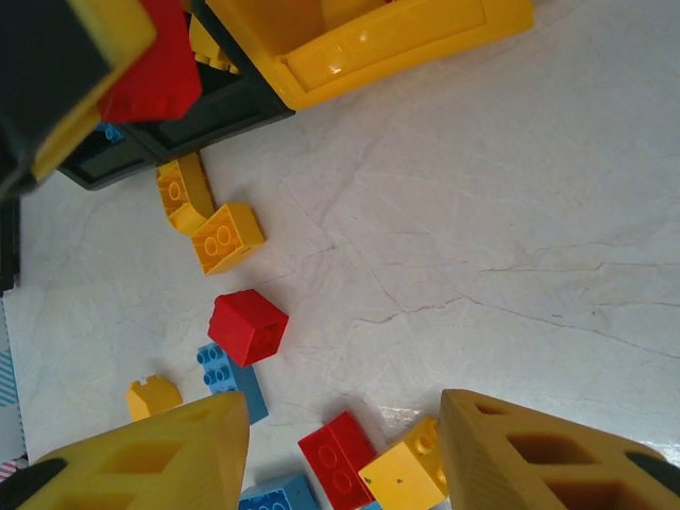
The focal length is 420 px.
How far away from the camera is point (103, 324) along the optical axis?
0.44 metres

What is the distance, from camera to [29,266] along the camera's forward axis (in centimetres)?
54.5

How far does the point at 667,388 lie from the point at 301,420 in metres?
0.20

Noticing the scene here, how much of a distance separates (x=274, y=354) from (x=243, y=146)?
5.74 inches

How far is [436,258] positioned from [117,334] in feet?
1.16

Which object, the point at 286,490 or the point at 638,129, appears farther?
the point at 286,490

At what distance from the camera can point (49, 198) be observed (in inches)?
19.18

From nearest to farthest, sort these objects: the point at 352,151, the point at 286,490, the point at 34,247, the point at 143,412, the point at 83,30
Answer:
the point at 83,30, the point at 352,151, the point at 286,490, the point at 143,412, the point at 34,247

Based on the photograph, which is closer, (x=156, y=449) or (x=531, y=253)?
(x=156, y=449)

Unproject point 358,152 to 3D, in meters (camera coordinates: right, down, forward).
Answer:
(0.013, -0.059, 0.236)

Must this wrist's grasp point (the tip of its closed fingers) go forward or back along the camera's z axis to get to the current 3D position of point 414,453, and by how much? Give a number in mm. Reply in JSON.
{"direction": "forward", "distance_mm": 108}

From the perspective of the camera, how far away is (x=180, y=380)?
366 millimetres

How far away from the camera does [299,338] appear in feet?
0.91

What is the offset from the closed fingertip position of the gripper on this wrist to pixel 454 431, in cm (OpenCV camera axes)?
(2.2, 0.0, -1.1)

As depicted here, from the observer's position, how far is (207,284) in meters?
0.33

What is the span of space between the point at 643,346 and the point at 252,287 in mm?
226

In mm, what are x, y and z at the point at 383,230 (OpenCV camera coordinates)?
(27, -15, 232)

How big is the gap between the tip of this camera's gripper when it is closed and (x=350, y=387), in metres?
0.17

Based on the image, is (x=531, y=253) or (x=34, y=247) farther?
(x=34, y=247)

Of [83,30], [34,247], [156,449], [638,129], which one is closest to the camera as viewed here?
[156,449]

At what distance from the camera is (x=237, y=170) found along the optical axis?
0.967ft

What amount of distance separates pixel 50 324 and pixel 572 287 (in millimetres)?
583

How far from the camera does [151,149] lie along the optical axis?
285mm

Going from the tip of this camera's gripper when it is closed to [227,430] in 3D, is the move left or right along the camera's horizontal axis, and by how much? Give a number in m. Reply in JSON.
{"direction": "left", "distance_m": 0.022}

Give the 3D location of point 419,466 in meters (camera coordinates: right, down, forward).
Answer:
(0.040, 0.101, 0.198)

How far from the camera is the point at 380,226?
0.23 meters

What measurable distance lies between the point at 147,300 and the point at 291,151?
0.22 metres
